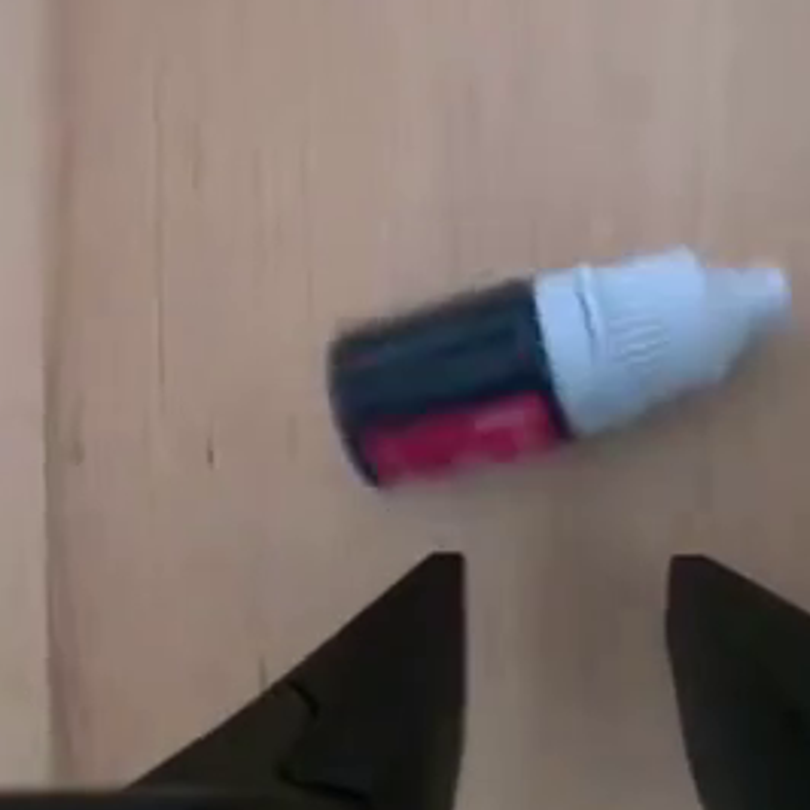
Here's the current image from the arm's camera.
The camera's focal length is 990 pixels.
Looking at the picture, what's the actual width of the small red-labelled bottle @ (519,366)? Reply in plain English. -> Roughly 1.7 cm.
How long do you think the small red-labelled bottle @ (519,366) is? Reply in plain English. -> Approximately 5.1 cm.
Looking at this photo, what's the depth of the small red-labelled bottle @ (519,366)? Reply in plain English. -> About 10.2 cm.
